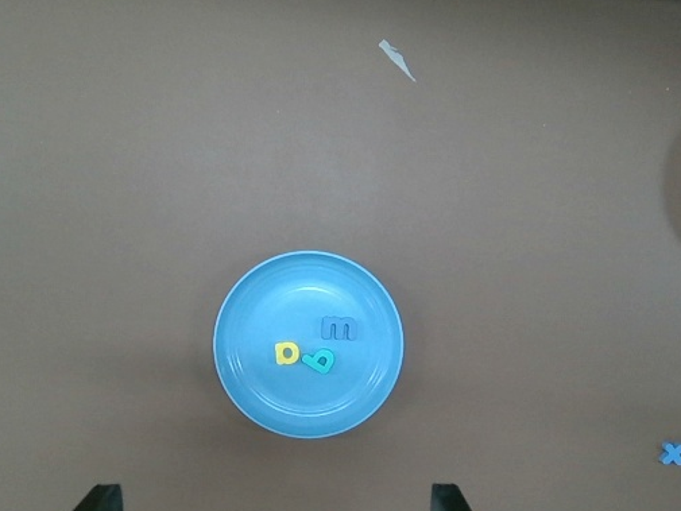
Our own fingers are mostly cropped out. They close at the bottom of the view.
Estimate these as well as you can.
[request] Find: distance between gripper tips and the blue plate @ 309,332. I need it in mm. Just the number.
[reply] 399
